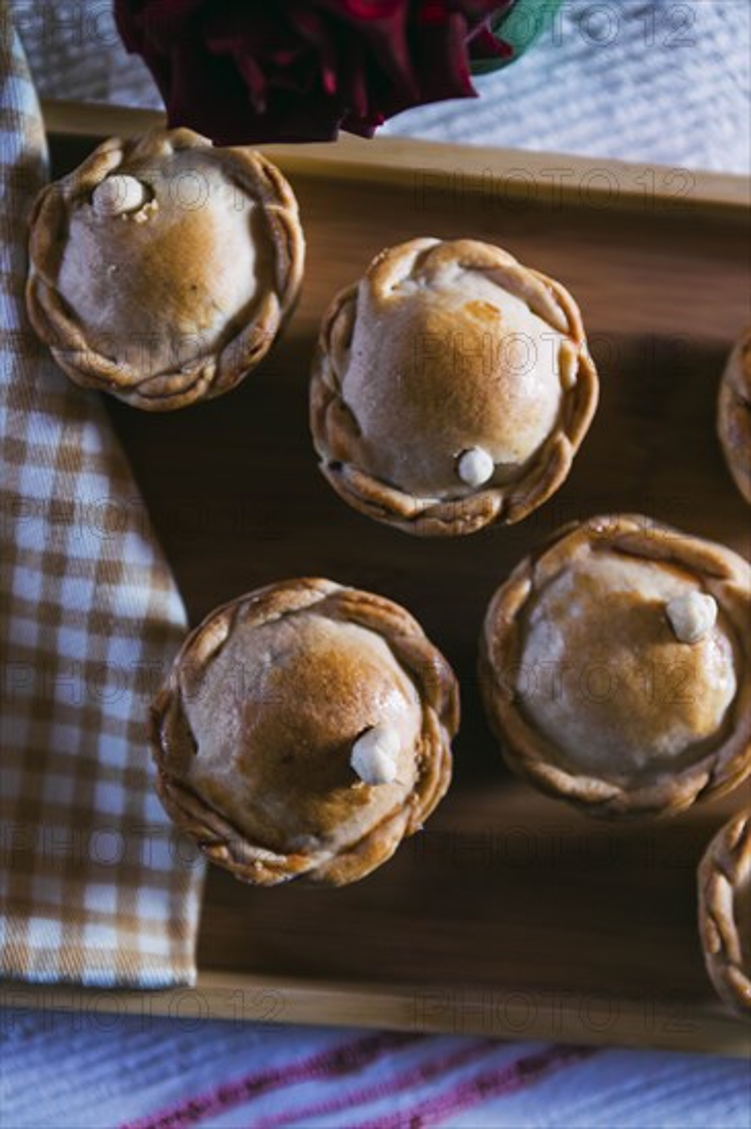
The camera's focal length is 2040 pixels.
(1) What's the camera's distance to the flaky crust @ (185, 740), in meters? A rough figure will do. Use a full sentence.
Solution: Measured from the camera, the flaky crust @ (185, 740) is 0.48 meters away.
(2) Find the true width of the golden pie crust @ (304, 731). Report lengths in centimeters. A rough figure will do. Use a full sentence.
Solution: The real-world width of the golden pie crust @ (304, 731) is close to 7 centimeters.
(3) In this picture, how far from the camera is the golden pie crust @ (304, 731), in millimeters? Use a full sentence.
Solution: From the viewpoint of this photo, the golden pie crust @ (304, 731) is 465 millimeters away.
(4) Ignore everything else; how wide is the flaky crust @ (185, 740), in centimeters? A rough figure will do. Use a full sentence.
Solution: The flaky crust @ (185, 740) measures 7 centimeters across.
